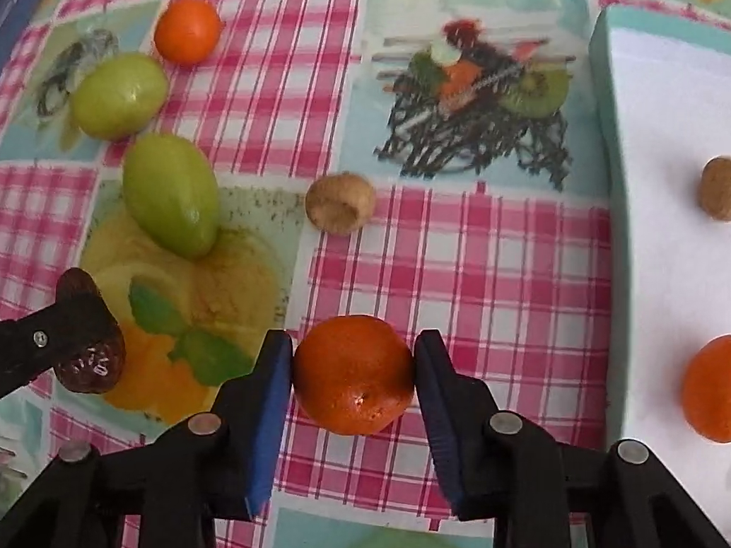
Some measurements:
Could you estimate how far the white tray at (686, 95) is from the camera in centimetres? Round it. 15 centimeters
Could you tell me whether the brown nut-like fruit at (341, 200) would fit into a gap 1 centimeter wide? no
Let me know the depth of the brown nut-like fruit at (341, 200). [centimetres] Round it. 15 centimeters
